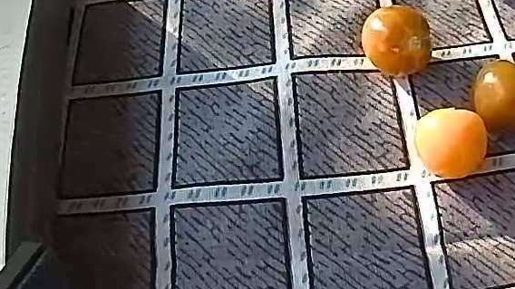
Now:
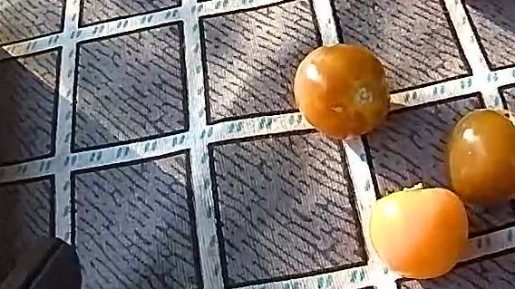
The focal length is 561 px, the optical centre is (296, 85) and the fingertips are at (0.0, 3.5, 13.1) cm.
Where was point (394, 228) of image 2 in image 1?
[433, 135]
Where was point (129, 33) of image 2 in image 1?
out of view
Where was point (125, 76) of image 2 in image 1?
[223, 20]
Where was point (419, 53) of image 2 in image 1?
[453, 23]
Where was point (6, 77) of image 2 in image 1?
[117, 15]
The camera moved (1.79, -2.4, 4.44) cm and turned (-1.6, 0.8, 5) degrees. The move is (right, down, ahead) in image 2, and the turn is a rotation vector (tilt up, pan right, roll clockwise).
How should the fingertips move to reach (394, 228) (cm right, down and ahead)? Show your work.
Match in image 1: (433, 135)
Lens distortion: small
Corrected for the turn = (433, 135) rotated by (1.6, -0.8, -5) degrees = (428, 107)
Disparity in y = 107 − 228 = -121 px
Pixels from centre = 107 − 85 = 22 px
Depth = (focal length × move down − pixels from centre × move ahead) / disparity = (561 × (-2.4) − 22 × 4.44) / (-121) = (-1346.4 − 97.68) / (-121) = -1444.08 / (-121) = 11.9 cm
Right of the camera ≈ 2.2 cm
Down from the camera ≈ 3.2 cm
Offset = (right, down, depth) − fingertips = (2.2, 3.2, 11.9) − (0.0, 3.5, 13.1) = (2.2, -0.3, -1.2) cm
Would the fingertips close on that exact spot? maybe
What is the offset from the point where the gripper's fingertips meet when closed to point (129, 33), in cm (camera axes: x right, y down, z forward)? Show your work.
Match in image 1: out of view, so can't triangulate
Depth ≈ 16.4 cm
Right of the camera ≈ -5.1 cm
Down from the camera ≈ -1.6 cm
Offset = (right, down, depth) − fingertips = (-5.1, -1.6, 16.4) − (0.0, 3.5, 13.1) = (-5.1, -5.1, 3.3) cm
Would the fingertips close on that exact spot? no
